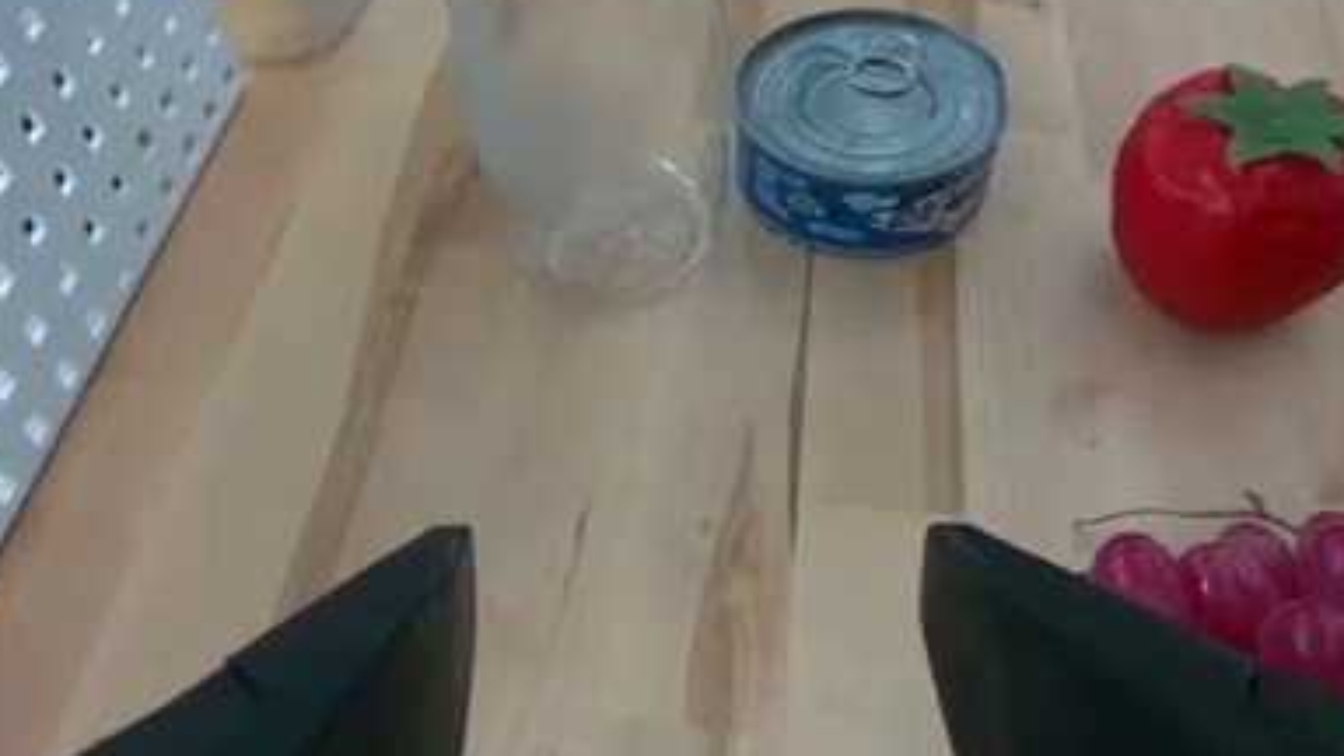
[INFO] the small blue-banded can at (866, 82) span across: 3in.
